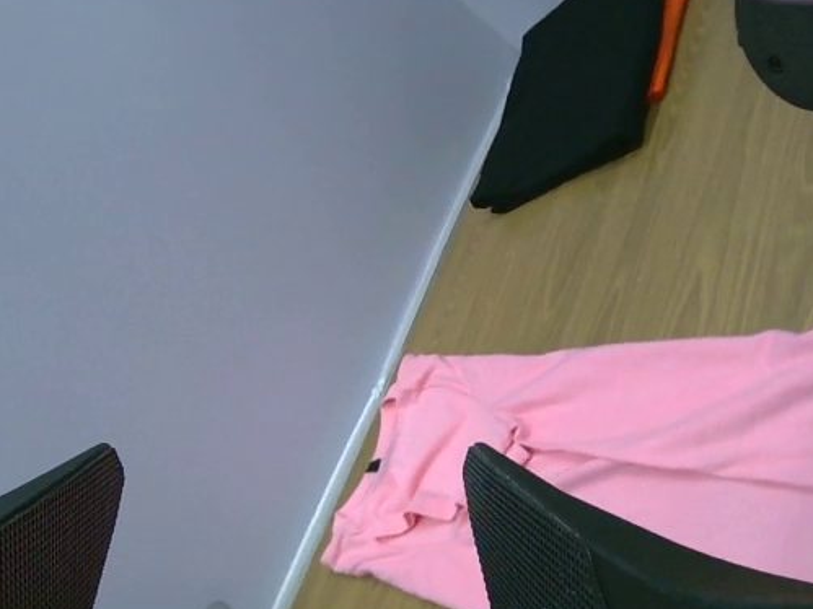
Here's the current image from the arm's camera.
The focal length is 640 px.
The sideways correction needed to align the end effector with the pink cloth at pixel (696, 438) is 10 inches right.
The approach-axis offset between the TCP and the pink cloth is 6 inches.
